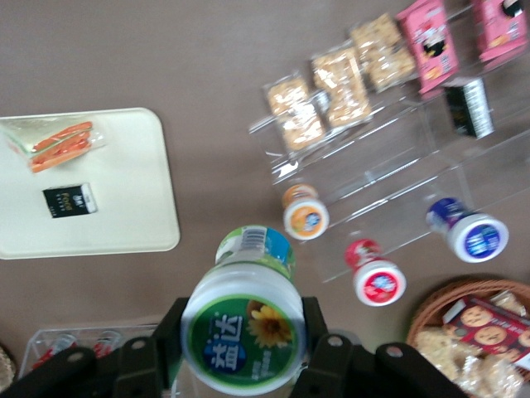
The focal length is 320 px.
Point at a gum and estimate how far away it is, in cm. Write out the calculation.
Position in the image: (245, 332)
Edge pixels: (181, 321), (301, 302)
Span in pixels = sqrt((301 - 181)^2 + (321 - 302)^2) = 121 px
Actual span ≈ 5.1 cm
Depth = focal length * actual span / span in pixels = 320 * 5.1 / 121 = 13.5 cm
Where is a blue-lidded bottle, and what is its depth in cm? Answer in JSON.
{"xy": [479, 239], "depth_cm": 35.8}
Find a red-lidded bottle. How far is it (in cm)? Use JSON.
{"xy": [379, 281], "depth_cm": 37.6}
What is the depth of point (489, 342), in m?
0.59
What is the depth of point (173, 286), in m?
0.65
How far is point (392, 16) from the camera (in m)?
0.49
